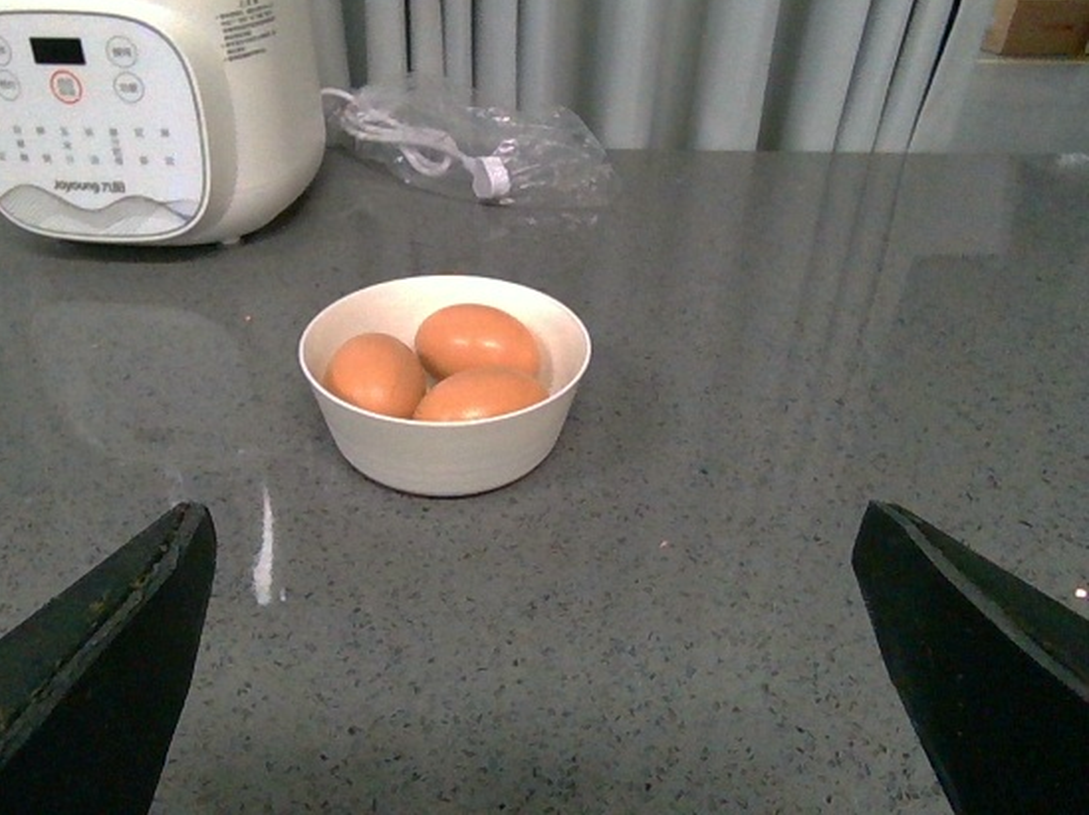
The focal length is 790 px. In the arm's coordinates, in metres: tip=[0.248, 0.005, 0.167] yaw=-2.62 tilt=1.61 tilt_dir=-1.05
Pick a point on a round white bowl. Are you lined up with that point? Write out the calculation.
Round white bowl: at (447, 437)
Spot straight below the gripper: below the image
Gap right in the image ≈ -0.014 m
Gap up in the image ≈ 0.154 m
Image right, in the arm's axes = (cos(yaw), sin(yaw)) = (cos(-2.62), sin(-2.62)) = (-0.867, -0.498)
Image up, in the arm's axes = (-sin(yaw), cos(yaw)) = (0.498, -0.867)
Move = gap right · image right + gap up · image up = -0.014 · (-0.867, -0.498) + 0.154 · (0.498, -0.867) = (0.089, -0.127) m
Goal = tip + move = (0.248, 0.005) + (0.089, -0.127) = (0.337, -0.122) m
Distance to move = √(0.089² + (-0.127)²) = 0.155 m
Lined up (within 0.02 m)? 0.155 ≥ 0.02, so no
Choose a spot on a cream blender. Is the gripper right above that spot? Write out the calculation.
Cream blender: at (127, 50)
Spot straight below the gripper: below the image
Gap right in the image ≈ -0.188 m
Gap up in the image ≈ 0.372 m
Image right, in the arm's axes = (cos(yaw), sin(yaw)) = (cos(-2.62), sin(-2.62)) = (-0.867, -0.498)
Image up, in the arm's axes = (-sin(yaw), cos(yaw)) = (0.498, -0.867)
Move = gap right · image right + gap up · image up = -0.188 · (-0.867, -0.498) + 0.372 · (0.498, -0.867) = (0.348, -0.229) m
Goal = tip + move = (0.248, 0.005) + (0.348, -0.229) = (0.596, -0.224) m
Distance to move = √(0.348² + (-0.229)²) = 0.417 m
Lined up (within 0.02 m)? 0.417 ≥ 0.02, so no
